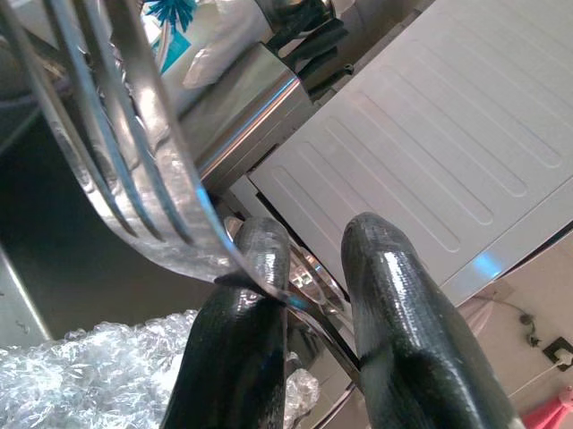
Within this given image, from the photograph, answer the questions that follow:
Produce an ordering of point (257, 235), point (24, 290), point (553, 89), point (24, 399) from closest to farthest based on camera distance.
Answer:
point (257, 235), point (24, 399), point (24, 290), point (553, 89)

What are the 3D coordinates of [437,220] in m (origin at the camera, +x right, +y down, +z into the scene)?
(0.296, 0.016, 0.715)

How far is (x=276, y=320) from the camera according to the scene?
66 mm

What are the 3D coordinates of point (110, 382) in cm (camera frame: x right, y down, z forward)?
(-6.5, 6.2, 12.8)

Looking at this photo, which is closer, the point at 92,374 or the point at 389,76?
the point at 92,374

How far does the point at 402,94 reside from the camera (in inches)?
29.60

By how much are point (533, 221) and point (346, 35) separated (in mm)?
475

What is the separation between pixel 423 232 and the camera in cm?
72.2

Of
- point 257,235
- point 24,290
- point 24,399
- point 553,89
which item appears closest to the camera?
point 257,235

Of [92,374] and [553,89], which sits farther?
[553,89]

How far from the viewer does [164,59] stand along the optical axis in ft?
1.726

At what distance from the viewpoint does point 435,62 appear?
2.414 feet

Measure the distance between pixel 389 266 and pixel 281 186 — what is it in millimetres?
758

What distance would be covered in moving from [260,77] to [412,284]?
0.512 metres

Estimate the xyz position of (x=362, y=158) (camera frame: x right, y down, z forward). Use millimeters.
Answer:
(156, -117, 773)

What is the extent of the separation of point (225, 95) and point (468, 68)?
0.505 m

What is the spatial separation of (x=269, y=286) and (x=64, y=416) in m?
0.101

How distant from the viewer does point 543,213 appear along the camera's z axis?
0.649 meters

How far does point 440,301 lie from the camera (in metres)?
0.061

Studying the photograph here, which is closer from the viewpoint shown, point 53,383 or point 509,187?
point 53,383

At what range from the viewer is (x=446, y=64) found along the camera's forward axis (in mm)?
728

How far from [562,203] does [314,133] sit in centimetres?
49.8

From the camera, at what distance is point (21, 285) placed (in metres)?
0.458
